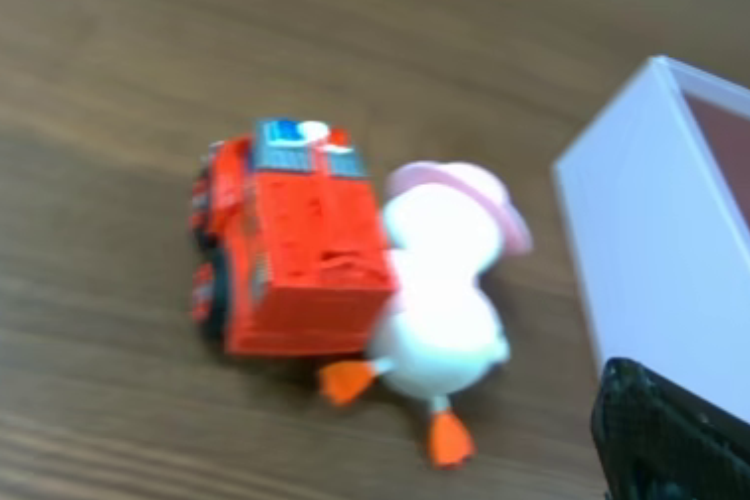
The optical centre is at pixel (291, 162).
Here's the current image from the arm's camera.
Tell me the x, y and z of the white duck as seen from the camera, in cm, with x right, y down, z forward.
(6.8, 2.4, 26.8)
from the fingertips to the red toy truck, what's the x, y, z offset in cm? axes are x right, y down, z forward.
(0.2, 0.2, 10.4)
